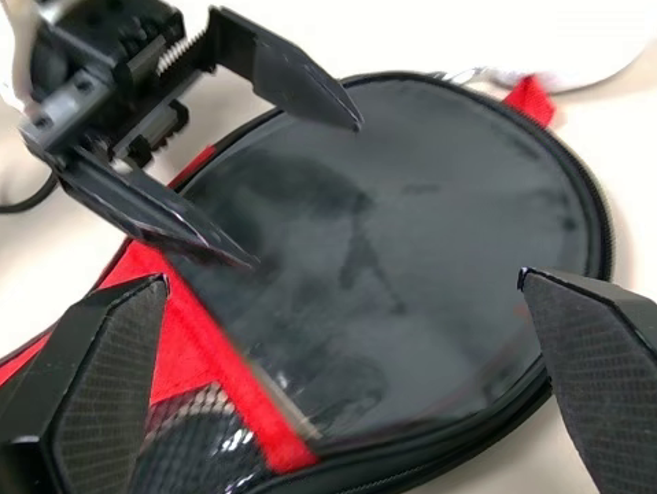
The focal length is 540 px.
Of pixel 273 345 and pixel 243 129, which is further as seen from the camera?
pixel 243 129

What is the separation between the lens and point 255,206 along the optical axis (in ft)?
0.76

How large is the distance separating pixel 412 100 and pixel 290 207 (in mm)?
77

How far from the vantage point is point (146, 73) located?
20.0 cm

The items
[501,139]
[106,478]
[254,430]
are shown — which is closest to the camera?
[106,478]

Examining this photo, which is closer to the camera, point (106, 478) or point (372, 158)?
point (106, 478)

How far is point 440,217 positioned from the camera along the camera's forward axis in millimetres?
216

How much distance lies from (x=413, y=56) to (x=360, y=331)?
166 millimetres

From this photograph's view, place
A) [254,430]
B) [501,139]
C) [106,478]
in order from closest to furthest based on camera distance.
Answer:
[106,478]
[254,430]
[501,139]

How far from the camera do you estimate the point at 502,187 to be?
0.22 m

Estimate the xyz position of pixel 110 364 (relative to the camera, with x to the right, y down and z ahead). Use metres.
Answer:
(-0.030, 0.016, 0.073)

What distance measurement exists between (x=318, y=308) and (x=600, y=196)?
112 millimetres

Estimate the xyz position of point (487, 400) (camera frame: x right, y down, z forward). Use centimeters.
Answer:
(4.9, 4.7, 17.0)

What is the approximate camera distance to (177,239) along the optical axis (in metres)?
0.19

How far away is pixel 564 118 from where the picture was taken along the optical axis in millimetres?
250

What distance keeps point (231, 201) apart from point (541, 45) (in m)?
0.17

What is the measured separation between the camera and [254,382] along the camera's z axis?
181 mm

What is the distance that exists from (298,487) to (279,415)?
2.3 centimetres

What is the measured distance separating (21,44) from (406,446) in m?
0.19

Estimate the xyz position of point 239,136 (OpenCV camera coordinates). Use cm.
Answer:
(-4.3, -5.3, 25.8)

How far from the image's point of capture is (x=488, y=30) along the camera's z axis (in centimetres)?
29.0

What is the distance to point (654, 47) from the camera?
26.3cm
